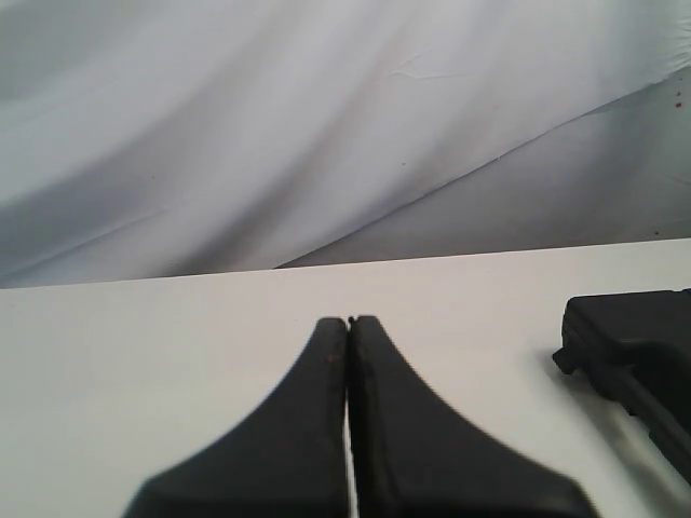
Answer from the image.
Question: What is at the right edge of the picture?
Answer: It is a black, box-like object that is partly cut off by the edge of the picture.

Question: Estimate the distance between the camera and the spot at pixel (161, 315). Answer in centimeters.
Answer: 61.7 centimetres.

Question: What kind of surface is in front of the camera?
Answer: It is a plain, flat white surface like a tabletop.

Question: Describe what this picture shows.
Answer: A dark two-part gripper reaches over a plain white surface, with a black object at the right and a draped pale sheet behind.

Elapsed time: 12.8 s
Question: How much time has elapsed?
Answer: The elapsed time is 12.8 seconds.

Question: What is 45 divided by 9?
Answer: It is 5.

